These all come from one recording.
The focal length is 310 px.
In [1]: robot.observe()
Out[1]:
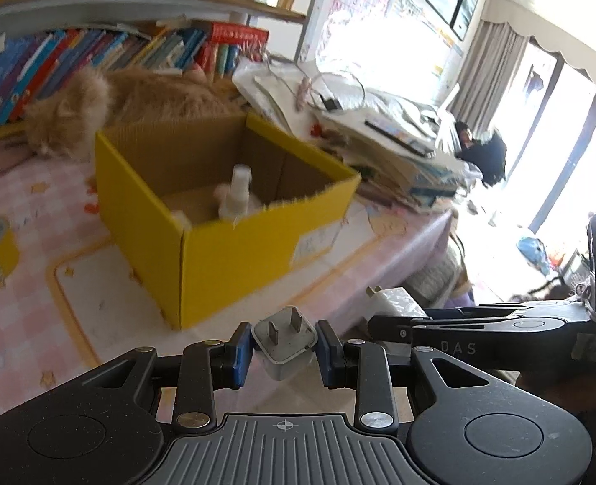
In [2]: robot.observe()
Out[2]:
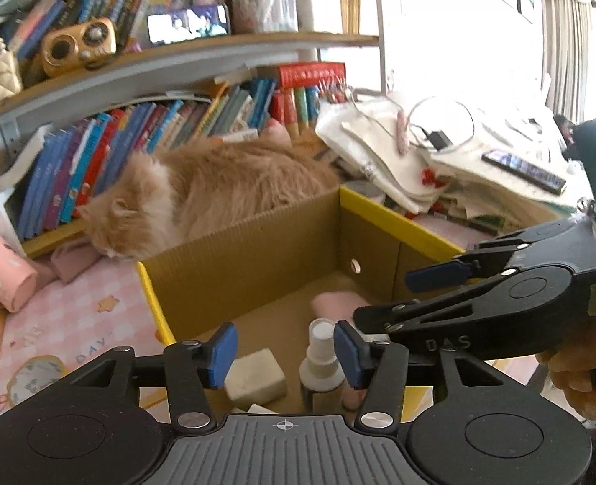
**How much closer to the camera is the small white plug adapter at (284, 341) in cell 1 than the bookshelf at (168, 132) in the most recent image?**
44.4 centimetres

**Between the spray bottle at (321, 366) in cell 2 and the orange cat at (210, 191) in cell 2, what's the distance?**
30.7 centimetres

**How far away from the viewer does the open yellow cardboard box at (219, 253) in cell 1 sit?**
23.7 centimetres

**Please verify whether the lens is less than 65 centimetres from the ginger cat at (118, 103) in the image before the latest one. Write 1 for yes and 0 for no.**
1

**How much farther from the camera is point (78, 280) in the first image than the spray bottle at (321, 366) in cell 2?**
7.7 centimetres

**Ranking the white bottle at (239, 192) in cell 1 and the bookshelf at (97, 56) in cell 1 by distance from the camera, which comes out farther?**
the bookshelf

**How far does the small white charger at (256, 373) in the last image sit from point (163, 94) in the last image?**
55.7 centimetres

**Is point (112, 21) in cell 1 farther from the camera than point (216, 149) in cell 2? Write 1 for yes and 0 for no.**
1

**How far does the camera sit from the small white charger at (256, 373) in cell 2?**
25.3 centimetres

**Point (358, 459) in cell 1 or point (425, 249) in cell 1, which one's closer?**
point (358, 459) in cell 1

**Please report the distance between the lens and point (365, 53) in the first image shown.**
150.7 centimetres

